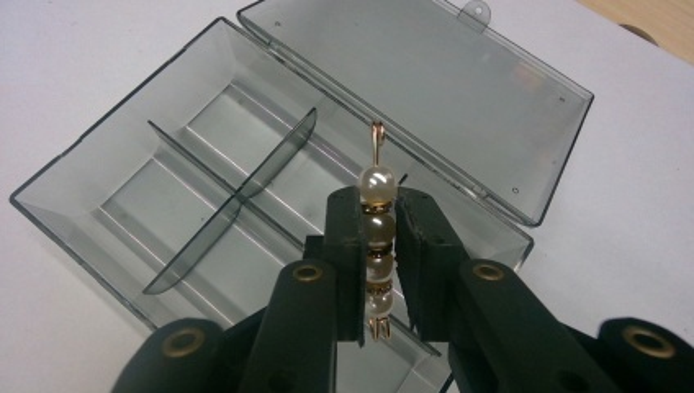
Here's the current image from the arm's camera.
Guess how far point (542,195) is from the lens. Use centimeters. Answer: Estimated at 19.7cm.
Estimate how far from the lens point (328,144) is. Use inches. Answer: Point (328,144) sits about 8.0in away.
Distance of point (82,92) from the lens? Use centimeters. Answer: 20.6cm from the camera.
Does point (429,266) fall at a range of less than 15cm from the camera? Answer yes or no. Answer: yes
